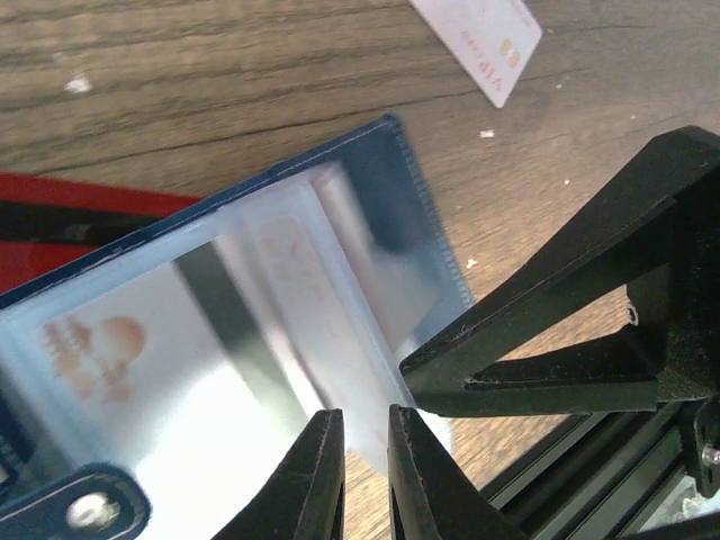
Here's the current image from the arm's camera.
> What is the Euclidean distance from the gripper fingertips to the white VIP card at (x=493, y=36) in m? Roughly is fine.
Approximately 0.19 metres.
